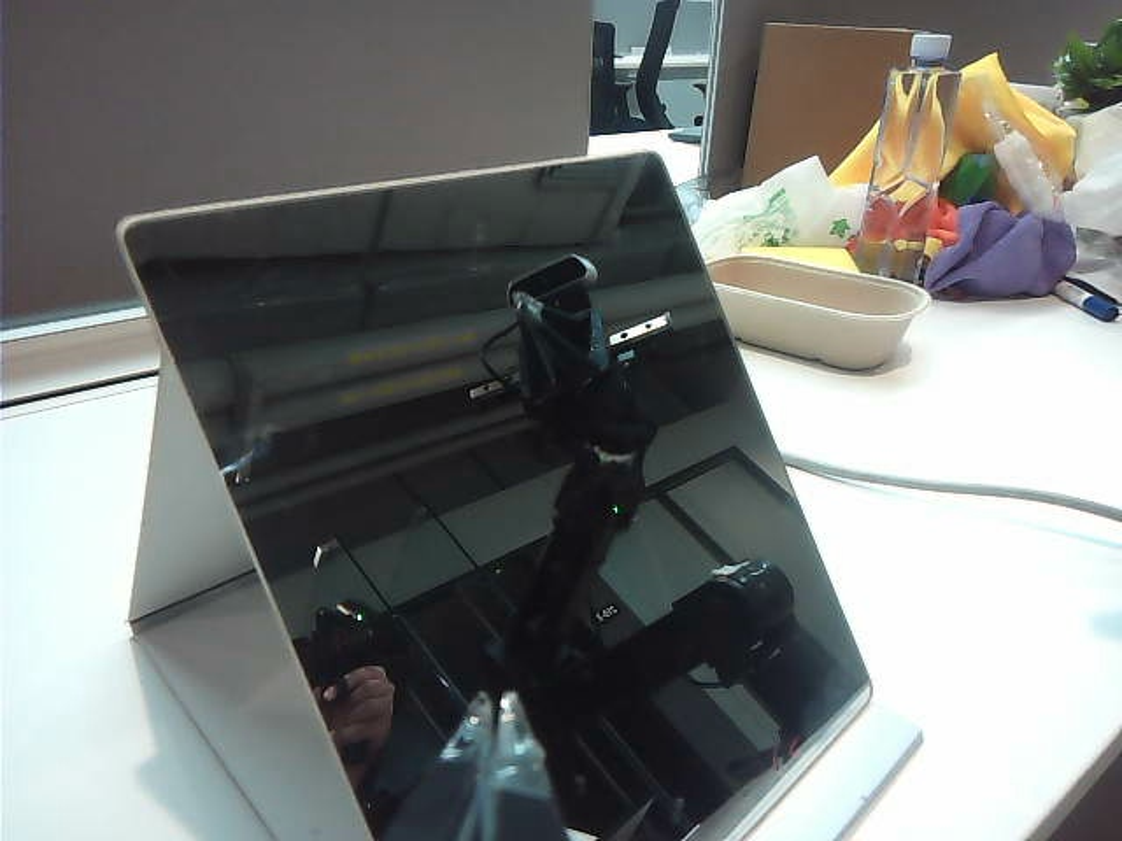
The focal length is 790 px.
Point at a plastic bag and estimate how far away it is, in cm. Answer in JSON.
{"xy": [796, 209], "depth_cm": 80.1}
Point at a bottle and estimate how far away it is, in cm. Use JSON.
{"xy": [921, 97], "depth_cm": 69.1}
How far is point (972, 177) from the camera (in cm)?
80.1
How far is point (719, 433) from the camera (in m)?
0.31
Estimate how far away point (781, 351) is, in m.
0.64
